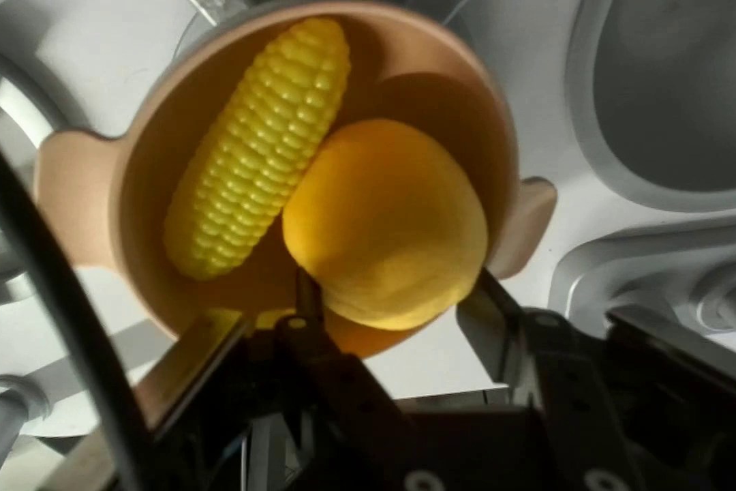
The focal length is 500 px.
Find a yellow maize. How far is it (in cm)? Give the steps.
Pixel: (266, 134)
Opposite edges: (215, 121), (302, 173)
Size in pixels = √((302 − 215)² + (173 − 121)²) = 101 px
True size ≈ 3.1 cm
Distance from the camera = focal length × true size ÷ size in pixels = 500 × 3.1 ÷ 101 = 15.3 cm
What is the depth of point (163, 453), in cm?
8.2
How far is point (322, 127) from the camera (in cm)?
15.0
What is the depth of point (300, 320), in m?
0.126
